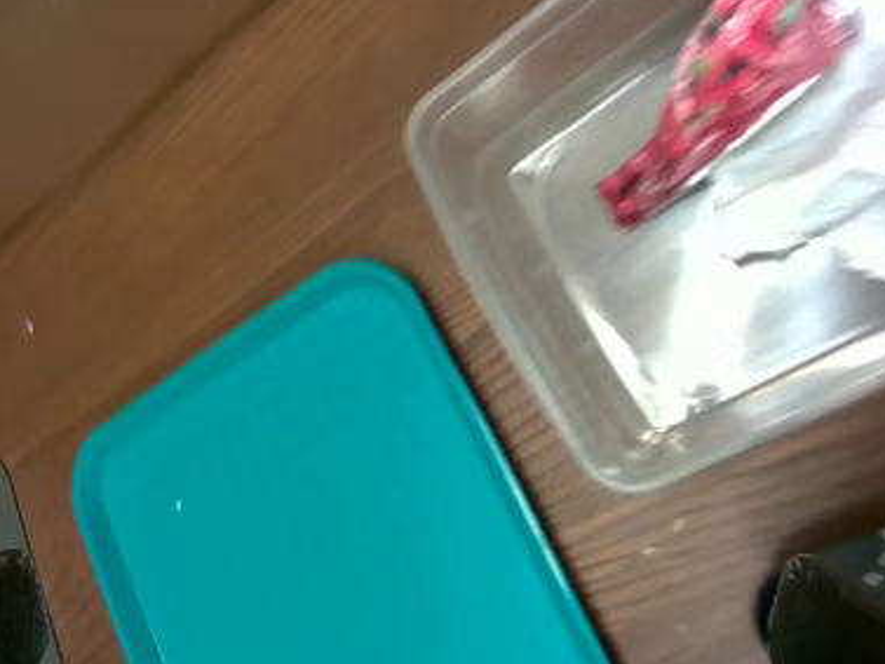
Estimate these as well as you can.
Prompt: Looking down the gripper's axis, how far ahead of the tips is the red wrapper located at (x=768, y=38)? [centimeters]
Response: 27.5 centimeters.

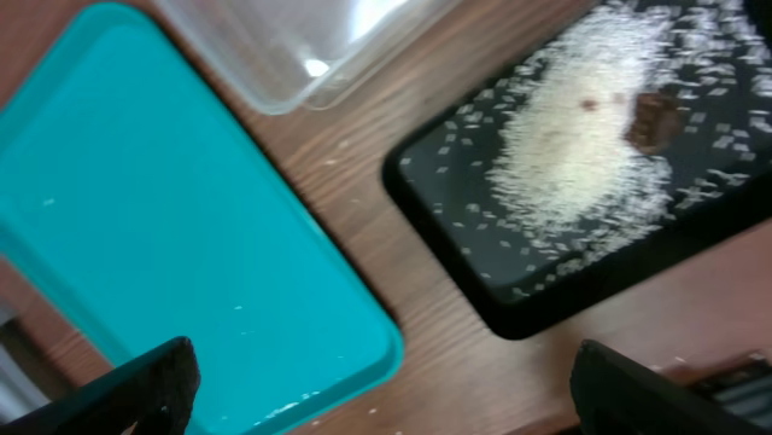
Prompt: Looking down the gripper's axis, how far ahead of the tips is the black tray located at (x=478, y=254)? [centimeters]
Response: 22.2 centimeters.

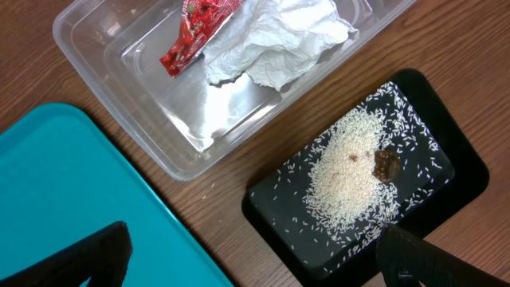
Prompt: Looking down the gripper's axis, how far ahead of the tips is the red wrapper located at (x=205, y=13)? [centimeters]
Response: 24.6 centimeters.

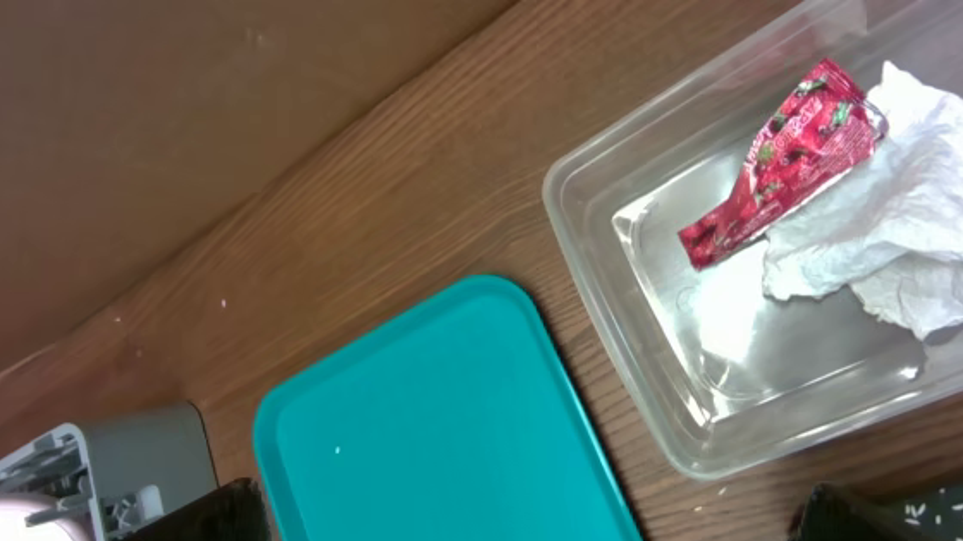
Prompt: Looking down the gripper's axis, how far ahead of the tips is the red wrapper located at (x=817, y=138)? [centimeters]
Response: 25.7 centimeters.

